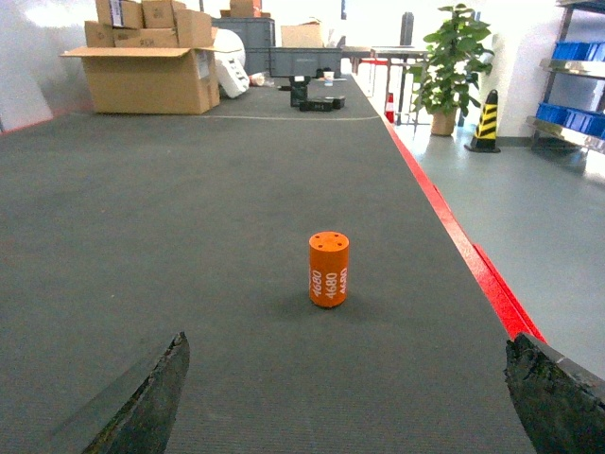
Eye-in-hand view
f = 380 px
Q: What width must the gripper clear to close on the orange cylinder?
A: 4.3cm
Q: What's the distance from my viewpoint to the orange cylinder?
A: 41.5cm
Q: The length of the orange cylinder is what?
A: 8.8cm
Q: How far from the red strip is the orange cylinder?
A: 23.5cm
